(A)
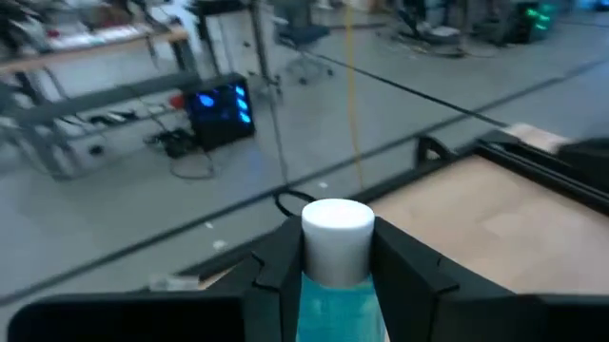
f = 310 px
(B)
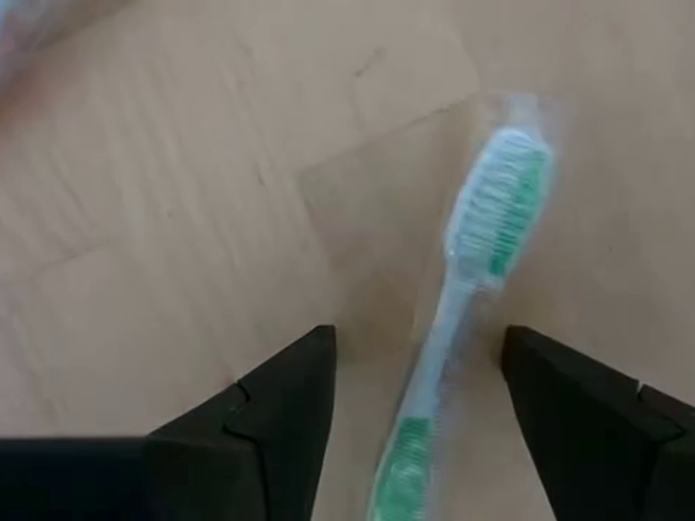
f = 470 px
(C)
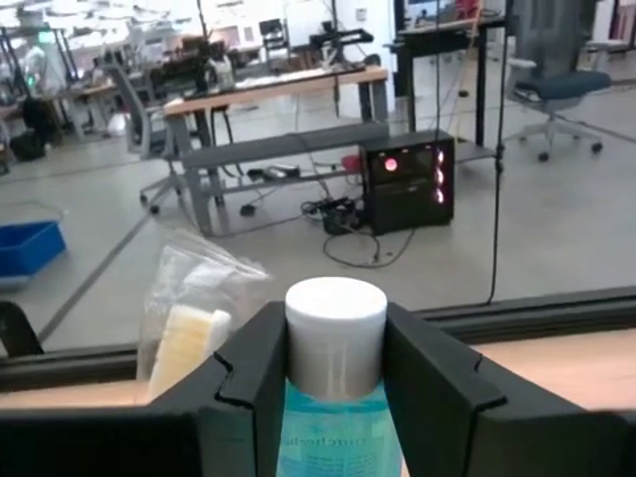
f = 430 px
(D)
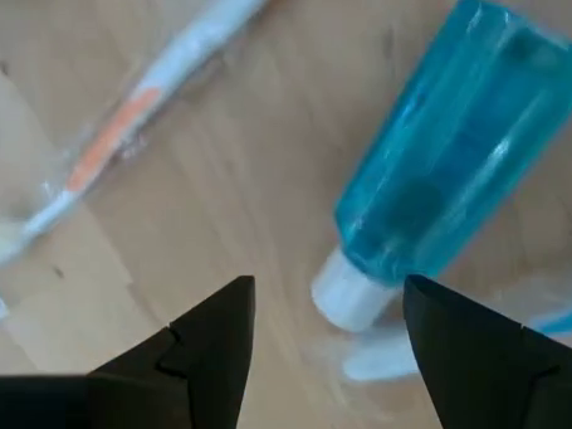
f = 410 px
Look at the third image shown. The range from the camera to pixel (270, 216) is 2.53m.
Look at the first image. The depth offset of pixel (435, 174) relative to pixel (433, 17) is -3.59m.
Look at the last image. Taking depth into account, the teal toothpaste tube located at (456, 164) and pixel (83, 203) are 0.13m apart.
